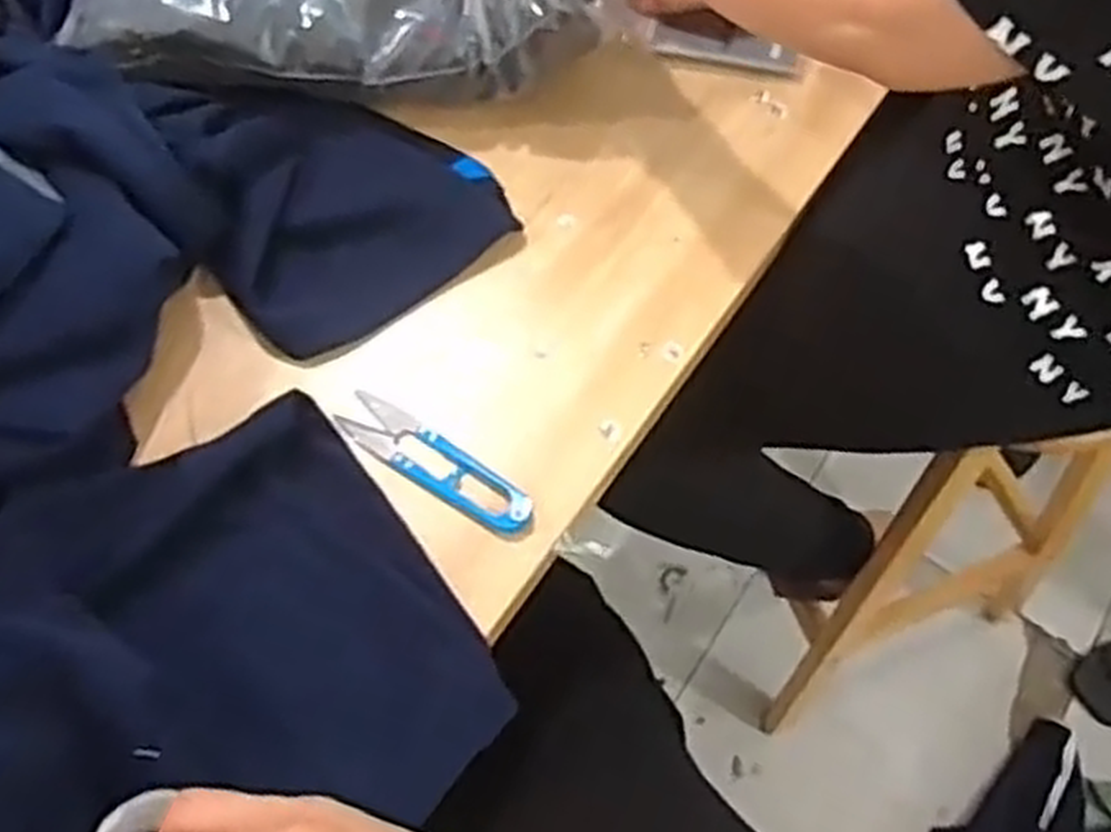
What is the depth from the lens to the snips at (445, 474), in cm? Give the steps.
Edge pixels: (338, 414), (530, 531)
Physical size across the line of sight ≈ 11.9 cm
Apparent size = √((530 - 338)² + (531 - 414)²) = 225 px
Focal length ≈ 1060 px
Distance = focal length × physical size / apparent size = 1060 × 11.9 / 225 = 56.1 cm
